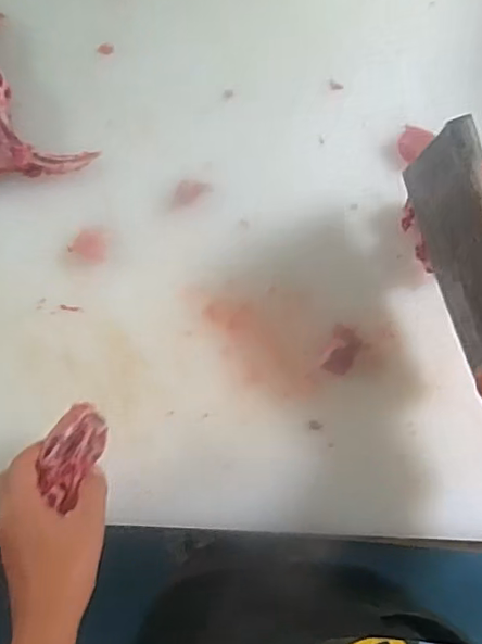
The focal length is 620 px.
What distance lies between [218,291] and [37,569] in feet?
1.02

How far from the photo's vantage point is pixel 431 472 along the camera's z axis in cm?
56.9

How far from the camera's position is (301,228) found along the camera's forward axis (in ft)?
2.07

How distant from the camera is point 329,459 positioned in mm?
583

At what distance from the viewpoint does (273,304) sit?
62.1 centimetres

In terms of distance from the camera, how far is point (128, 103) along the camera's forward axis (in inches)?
25.29

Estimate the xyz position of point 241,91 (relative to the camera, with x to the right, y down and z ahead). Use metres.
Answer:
(-0.001, -0.229, 0.648)

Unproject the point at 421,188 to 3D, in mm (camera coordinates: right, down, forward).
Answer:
(157, -114, 561)

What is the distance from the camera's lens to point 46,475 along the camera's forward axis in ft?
1.60

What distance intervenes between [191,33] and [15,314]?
1.108ft

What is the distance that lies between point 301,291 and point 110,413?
223mm

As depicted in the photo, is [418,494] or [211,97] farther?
[211,97]

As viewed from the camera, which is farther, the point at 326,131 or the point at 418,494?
the point at 326,131

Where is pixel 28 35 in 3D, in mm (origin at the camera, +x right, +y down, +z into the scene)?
(-216, -287, 641)

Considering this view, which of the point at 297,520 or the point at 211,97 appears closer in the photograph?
the point at 297,520

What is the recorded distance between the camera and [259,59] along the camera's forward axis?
25.69 inches

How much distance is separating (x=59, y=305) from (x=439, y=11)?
484 millimetres

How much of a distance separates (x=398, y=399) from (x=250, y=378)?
143mm

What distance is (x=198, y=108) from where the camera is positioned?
644 mm

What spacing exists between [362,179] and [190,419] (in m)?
0.29

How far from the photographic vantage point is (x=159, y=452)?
1.872 feet
